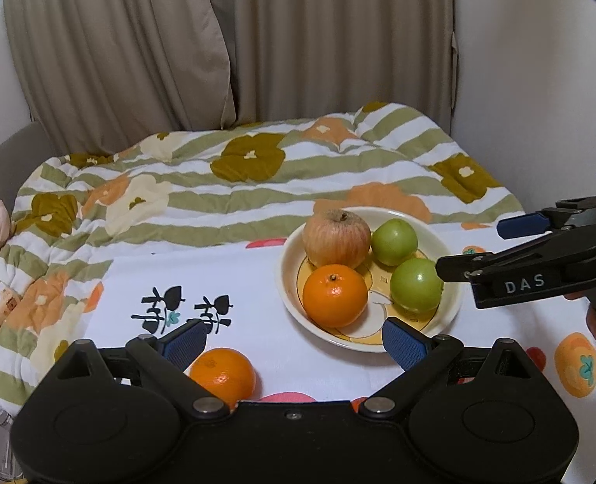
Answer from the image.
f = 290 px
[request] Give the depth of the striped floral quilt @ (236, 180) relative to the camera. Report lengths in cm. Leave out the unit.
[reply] 86.4
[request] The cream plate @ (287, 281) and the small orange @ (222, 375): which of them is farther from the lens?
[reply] cream plate
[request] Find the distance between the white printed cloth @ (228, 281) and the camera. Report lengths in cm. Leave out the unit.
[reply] 33.6
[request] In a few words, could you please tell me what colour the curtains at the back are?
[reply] Greyish beige
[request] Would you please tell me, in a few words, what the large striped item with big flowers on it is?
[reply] A quilt on a bed
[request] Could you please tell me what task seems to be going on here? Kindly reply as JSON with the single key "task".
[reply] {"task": "gathering fruit onto a plate"}
